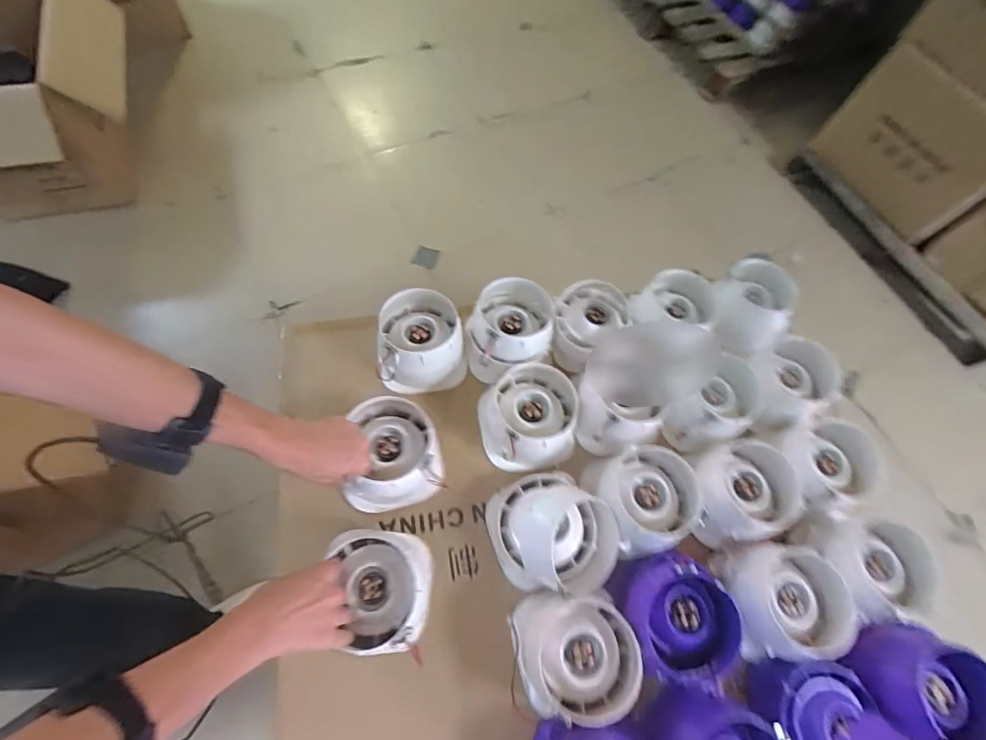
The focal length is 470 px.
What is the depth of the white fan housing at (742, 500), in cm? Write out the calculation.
Opposite edges: (701, 494), (803, 494)
Physical span ≈ 14.3 cm
Span in pixels = 803 - 701 = 102 px
Depth = focal length × physical span / span in pixels = 470 × 14.3 / 102 = 65.9 cm
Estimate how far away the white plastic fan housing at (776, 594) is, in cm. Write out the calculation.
Opposite edges: (713, 560), (849, 651)
Physical span ≈ 20.9 cm
Span in pixels = √((849 - 713)² + (651 - 560)²) = 164 px
Depth = focal length × physical span / span in pixels = 470 × 20.9 / 164 = 59.9 cm
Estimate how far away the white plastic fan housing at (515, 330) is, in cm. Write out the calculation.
Opposite edges: (495, 279), (495, 382)
Physical span ≈ 16.0 cm
Span in pixels = 382 - 279 = 103 px
Depth = focal length × physical span / span in pixels = 470 × 16.0 / 103 = 73.0 cm
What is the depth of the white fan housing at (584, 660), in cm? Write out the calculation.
Opposite edges: (581, 595), (581, 727)
Physical span ≈ 15.6 cm
Span in pixels = 727 - 595 = 132 px
Depth = focal length × physical span / span in pixels = 470 × 15.6 / 132 = 55.5 cm
